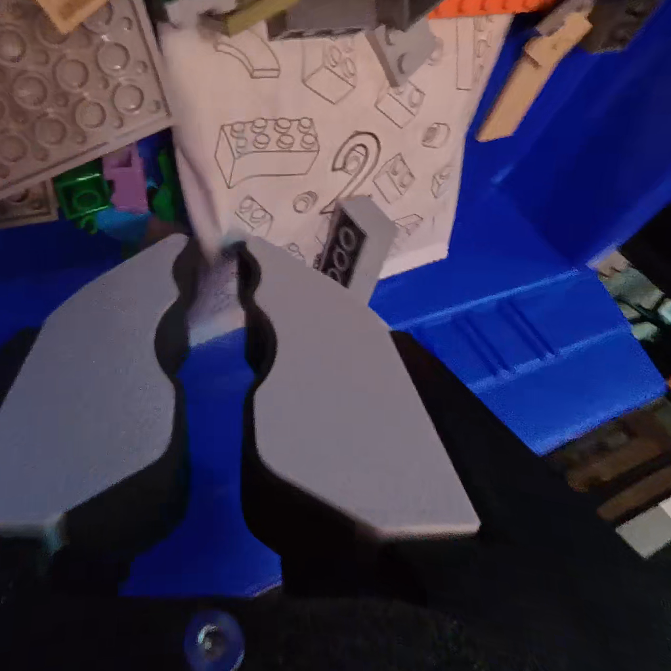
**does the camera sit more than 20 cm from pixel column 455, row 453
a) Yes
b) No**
b

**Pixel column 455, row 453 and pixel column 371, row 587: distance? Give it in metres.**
0.023 m

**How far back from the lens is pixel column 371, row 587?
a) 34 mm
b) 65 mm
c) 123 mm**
b

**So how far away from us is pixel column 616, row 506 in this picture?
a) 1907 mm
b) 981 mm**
a

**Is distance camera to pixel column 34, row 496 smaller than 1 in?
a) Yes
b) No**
b

